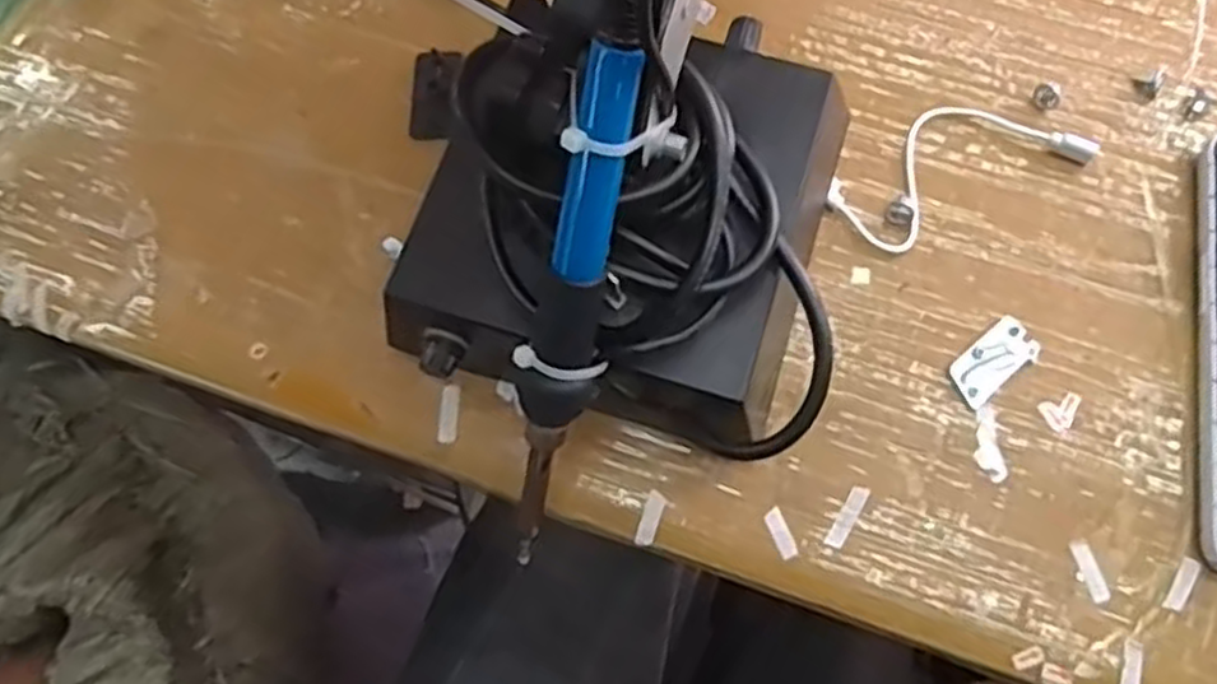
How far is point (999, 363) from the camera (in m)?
0.327
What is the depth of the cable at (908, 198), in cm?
35.8
